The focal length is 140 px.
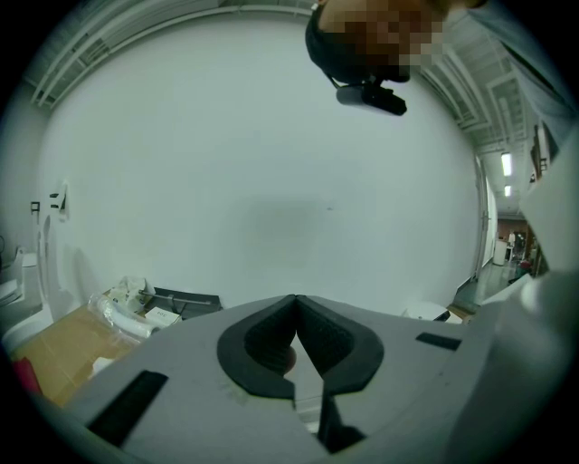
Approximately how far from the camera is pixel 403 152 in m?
0.530

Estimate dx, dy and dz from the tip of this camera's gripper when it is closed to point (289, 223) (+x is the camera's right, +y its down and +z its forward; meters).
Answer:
(-0.007, -0.077, 0.346)

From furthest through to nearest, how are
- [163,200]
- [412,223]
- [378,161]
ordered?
[412,223] → [378,161] → [163,200]

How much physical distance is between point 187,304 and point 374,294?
78.5cm

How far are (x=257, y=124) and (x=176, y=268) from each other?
588 millimetres

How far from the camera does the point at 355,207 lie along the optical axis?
0.495 m

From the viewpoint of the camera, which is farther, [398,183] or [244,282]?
[398,183]

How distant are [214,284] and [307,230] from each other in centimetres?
37.5

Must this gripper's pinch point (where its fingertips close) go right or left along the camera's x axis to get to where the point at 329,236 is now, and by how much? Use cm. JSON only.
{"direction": "right", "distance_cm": 13.8}

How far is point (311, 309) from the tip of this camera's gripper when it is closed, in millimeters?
32

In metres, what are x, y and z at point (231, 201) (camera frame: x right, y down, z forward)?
(-0.189, -0.093, 0.417)

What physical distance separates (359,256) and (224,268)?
512 mm

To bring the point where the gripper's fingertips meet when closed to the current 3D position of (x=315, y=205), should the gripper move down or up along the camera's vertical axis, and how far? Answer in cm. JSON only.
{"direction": "up", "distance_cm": 14.1}

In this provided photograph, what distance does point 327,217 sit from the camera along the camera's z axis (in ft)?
1.567

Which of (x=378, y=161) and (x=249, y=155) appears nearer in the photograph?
(x=249, y=155)

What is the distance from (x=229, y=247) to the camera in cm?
42.6

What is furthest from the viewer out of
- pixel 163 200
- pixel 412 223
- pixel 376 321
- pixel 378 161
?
pixel 412 223

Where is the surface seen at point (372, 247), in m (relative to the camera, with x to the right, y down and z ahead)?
(0.350, 0.074, 0.523)

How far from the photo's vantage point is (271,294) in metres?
0.462

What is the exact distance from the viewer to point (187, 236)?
398mm

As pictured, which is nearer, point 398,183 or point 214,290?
point 214,290

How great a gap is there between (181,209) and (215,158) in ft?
0.685

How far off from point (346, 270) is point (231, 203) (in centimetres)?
49.4

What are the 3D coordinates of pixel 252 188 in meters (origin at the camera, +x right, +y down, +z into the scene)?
(-0.119, -0.138, 0.425)

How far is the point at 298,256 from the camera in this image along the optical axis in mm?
469

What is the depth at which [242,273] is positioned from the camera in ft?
1.444

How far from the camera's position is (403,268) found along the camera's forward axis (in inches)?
22.66
